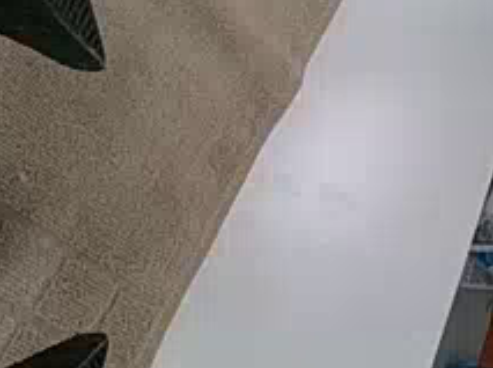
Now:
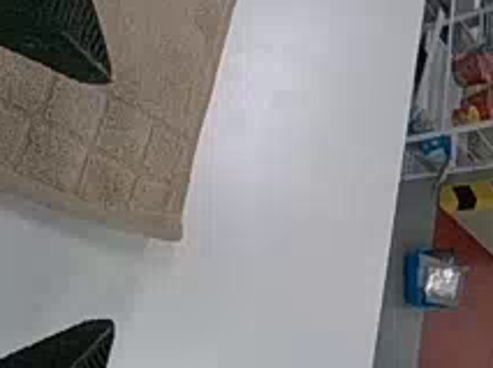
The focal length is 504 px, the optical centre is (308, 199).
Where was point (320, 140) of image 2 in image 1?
[343, 302]
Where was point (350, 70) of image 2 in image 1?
[398, 218]
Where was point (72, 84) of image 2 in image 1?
[20, 237]
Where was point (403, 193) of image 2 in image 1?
[458, 303]
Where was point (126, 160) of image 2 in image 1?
[69, 334]
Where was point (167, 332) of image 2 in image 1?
out of view
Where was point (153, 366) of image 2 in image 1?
out of view
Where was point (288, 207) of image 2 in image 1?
out of view
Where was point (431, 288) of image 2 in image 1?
out of view
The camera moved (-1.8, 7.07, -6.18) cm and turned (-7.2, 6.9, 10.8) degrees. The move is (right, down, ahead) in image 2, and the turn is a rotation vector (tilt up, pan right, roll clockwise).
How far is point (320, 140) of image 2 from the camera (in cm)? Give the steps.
Same point in image 1: (343, 302)
Lens distortion: small
With the camera's turn undone = (343, 302) rotated by (7.2, -6.9, -10.8) degrees = (295, 235)
Disparity in y = 235 - 140 = 95 px
Pixels from centre = 235 - 199 = 36 px
Depth = (focal length × move down - pixels from centre × move ahead) / disparity = (504 × 7.07 - 36 × (-6.18)) / 95 = (3563.28 - (-222.48)) / 95 = 3785.76 / 95 = 39.9 cm
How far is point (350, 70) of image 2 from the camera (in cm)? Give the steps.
Same point in image 1: (398, 218)
Lens distortion: small
With the camera's turn undone = (398, 218) rotated by (7.2, -6.9, -10.8) degrees = (333, 144)
Disparity in y = 144 - 70 = 74 px
Pixels from centre = 144 - 199 = -55 px
Depth = (focal length × move down - pixels from centre × move ahead) / disparity = (504 × 7.07 - (-55) × (-6.18)) / 74 = (3563.28 - 339.9) / 74 = 3223.38 / 74 = 43.6 cm
